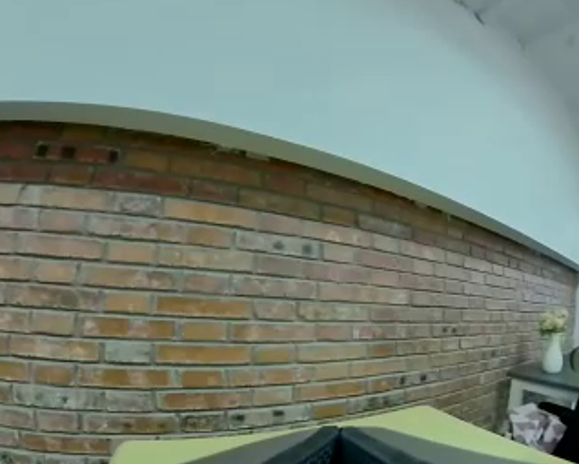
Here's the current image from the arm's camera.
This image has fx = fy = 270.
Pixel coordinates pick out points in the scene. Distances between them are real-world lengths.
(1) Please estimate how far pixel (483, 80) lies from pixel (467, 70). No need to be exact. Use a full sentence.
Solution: The real-world distance between pixel (483, 80) and pixel (467, 70) is approximately 14 cm.
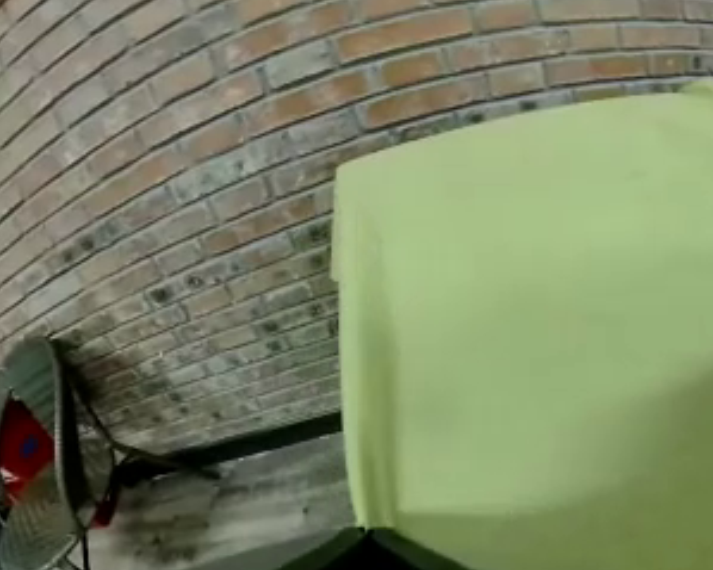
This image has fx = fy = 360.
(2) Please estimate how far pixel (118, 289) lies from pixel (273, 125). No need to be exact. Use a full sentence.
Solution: The real-world distance between pixel (118, 289) and pixel (273, 125) is approximately 49 cm.
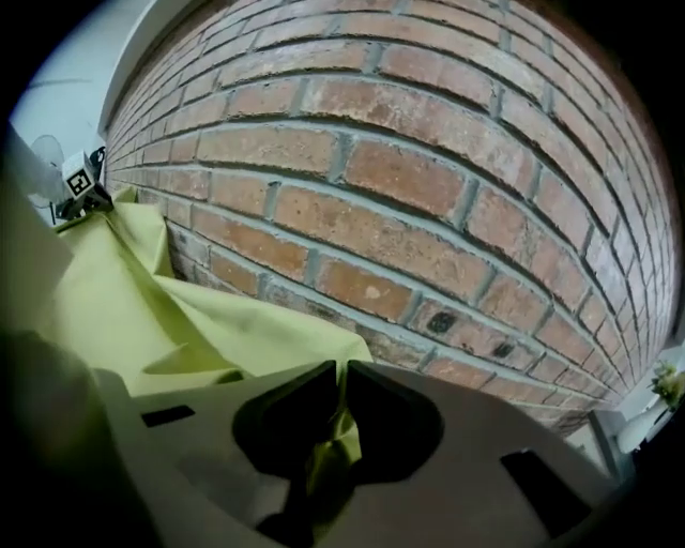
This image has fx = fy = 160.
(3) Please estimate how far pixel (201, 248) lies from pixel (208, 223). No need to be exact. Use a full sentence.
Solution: The real-world distance between pixel (201, 248) and pixel (208, 223) is approximately 6 cm.
